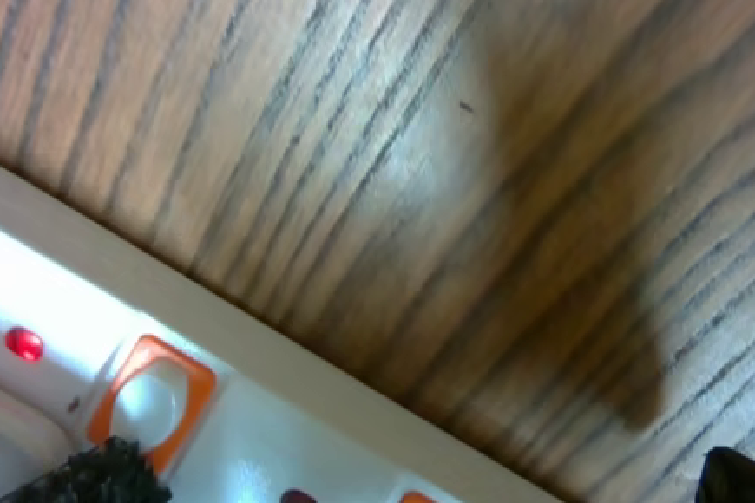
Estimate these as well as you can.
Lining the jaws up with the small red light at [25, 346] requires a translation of 6.7 centimeters to the left and 2.0 centimeters up.
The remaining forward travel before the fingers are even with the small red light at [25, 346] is 0.8 centimeters.
